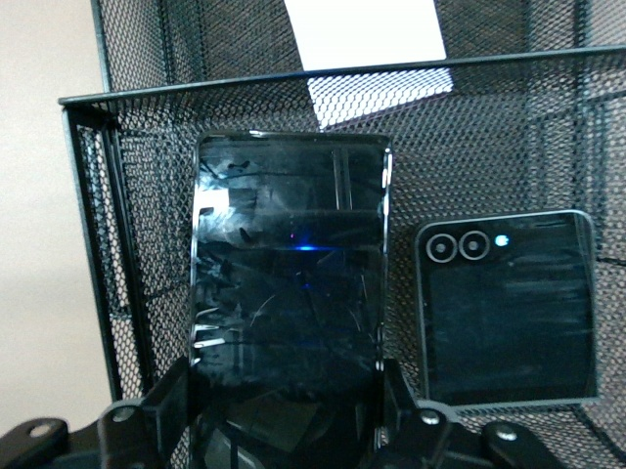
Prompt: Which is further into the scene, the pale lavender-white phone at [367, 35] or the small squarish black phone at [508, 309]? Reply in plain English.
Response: Comparing the small squarish black phone at [508, 309] and the pale lavender-white phone at [367, 35], the more distant object is the pale lavender-white phone.

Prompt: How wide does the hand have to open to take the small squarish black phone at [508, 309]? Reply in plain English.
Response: For the small squarish black phone at [508, 309], the width is 3 inches.

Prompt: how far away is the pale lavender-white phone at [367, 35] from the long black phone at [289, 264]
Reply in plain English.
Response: In the real scene, the long black phone at [289, 264] and the pale lavender-white phone at [367, 35] are separated by 5 inches, point to point.

